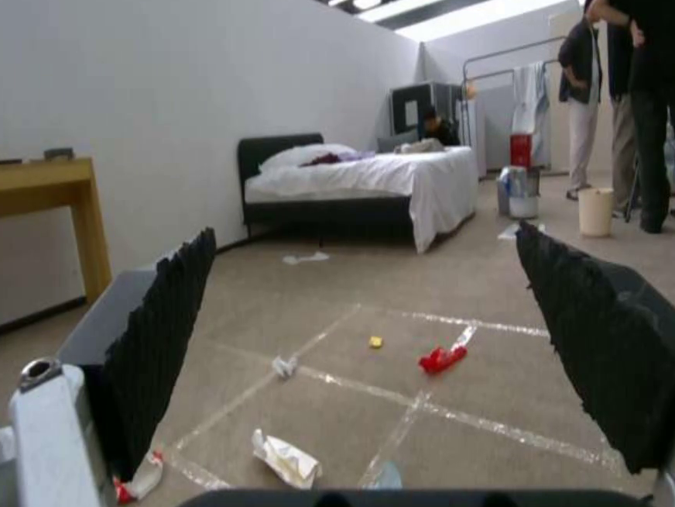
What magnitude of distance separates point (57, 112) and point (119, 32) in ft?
2.26

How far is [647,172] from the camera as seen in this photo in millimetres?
2590

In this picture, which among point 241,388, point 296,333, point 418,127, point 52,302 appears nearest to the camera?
point 241,388

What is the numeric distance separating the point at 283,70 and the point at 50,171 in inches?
105.50

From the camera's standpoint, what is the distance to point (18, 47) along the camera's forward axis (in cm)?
242.8

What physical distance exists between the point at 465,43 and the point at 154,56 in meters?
5.53

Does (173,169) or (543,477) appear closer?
(543,477)

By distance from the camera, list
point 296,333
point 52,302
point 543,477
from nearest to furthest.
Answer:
point 543,477
point 296,333
point 52,302

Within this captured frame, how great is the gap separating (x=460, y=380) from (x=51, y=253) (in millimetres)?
2740

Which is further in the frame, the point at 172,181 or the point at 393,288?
the point at 172,181

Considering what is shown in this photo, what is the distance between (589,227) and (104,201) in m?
3.51

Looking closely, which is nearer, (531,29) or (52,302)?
(52,302)

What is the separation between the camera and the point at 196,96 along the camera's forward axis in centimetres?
345.8

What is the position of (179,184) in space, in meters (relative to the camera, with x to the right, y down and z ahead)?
(-1.398, -0.460, 3.318)

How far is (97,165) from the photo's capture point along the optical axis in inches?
110.04

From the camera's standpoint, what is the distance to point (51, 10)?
2.56 metres

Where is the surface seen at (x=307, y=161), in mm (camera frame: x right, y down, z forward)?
(-303, -702, 3832)

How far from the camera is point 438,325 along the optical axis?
1705mm

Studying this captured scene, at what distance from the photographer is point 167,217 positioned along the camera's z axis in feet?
10.58

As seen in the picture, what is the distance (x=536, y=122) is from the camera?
446.0 cm

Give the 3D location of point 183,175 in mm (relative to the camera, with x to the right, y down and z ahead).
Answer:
(-1377, -522, 3350)

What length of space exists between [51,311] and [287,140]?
2588 millimetres

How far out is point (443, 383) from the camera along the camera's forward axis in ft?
4.33
